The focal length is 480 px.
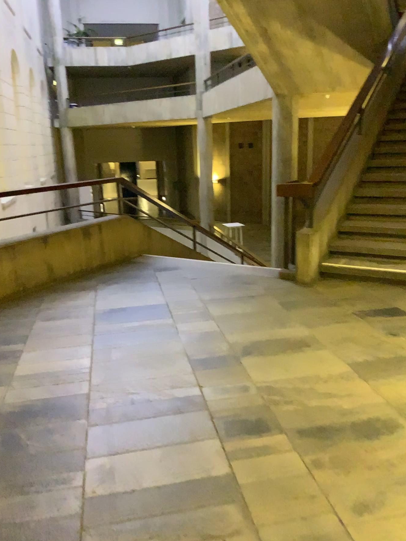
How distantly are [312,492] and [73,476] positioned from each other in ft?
3.17

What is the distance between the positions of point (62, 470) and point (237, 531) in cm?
80

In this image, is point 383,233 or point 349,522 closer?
point 349,522

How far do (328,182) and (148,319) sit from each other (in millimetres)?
2230

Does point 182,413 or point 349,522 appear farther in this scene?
point 182,413

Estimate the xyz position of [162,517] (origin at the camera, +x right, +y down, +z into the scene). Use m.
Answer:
(-0.15, 0.90, 1.77)

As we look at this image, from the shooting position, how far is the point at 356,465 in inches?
79.4

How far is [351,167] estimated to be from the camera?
15.3 ft

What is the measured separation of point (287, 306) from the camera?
3957 mm

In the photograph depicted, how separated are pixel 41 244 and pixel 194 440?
310cm

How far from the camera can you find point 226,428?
2.30m

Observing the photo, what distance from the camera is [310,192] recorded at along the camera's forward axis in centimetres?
473

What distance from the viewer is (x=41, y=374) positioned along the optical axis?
2.91 m

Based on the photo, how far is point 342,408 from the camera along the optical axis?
2439 millimetres

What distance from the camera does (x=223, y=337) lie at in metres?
3.38

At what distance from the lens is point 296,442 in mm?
2179

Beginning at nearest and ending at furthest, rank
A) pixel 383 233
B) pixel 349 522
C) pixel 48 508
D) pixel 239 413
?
pixel 349 522, pixel 48 508, pixel 239 413, pixel 383 233

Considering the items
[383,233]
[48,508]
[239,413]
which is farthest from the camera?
[383,233]

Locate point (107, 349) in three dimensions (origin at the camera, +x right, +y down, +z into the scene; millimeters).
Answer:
(-637, 527, 3247)

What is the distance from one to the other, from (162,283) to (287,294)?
1.23m

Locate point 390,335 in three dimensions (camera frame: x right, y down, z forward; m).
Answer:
(1.28, 0.44, 3.30)

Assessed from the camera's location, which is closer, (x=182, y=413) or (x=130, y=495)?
(x=130, y=495)

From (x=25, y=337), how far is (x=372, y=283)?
298cm
